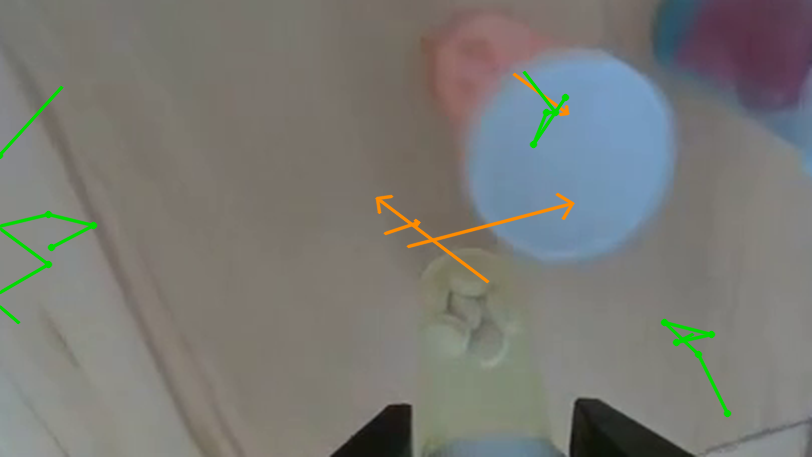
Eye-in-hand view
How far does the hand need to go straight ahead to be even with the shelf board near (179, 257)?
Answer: 9.5 centimetres.
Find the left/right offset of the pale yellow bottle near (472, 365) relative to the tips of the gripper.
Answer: 0.3 centimetres left.
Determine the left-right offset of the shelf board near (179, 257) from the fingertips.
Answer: 8.4 centimetres left.
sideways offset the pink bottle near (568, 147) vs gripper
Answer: 0.7 centimetres right.
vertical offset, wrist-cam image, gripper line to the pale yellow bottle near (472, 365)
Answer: 1.3 centimetres up.
